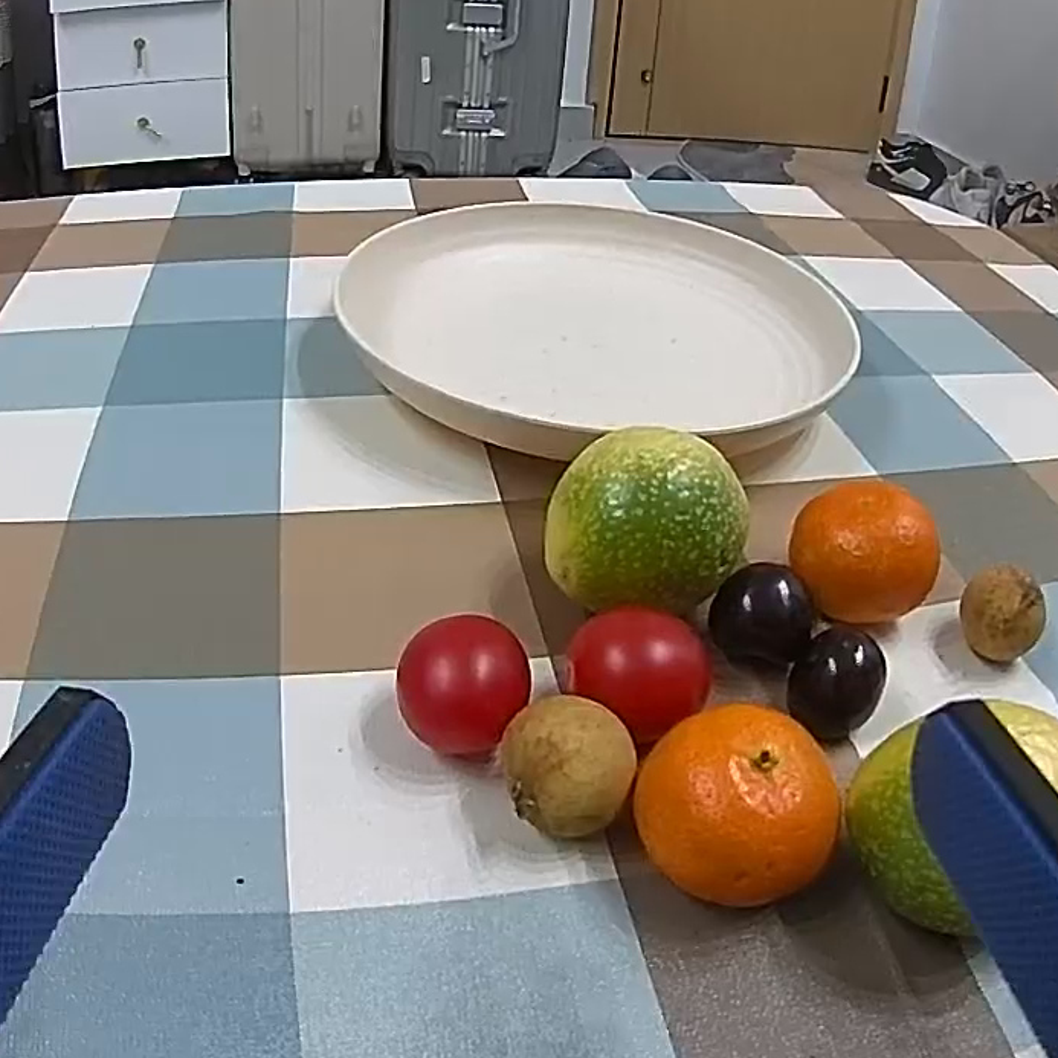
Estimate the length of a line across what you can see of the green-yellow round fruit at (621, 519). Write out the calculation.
True size ≈ 5.5 cm
Opposite edges: (544, 516), (749, 526)
Size in the image = √((749 − 544)² + (526 − 516)²) = 205 px
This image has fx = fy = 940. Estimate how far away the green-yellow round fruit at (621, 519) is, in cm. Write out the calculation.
Depth = focal length × true size / size in the image = 940 × 5.5 / 205 = 25.2 cm
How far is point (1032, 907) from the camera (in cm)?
6.2
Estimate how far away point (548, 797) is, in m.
0.191
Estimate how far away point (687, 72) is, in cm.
247.6
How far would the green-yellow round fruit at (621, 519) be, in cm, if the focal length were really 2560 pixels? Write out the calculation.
Depth = focal length × true size / size in the image = 2560 × 5.5 / 205 = 68.7 cm
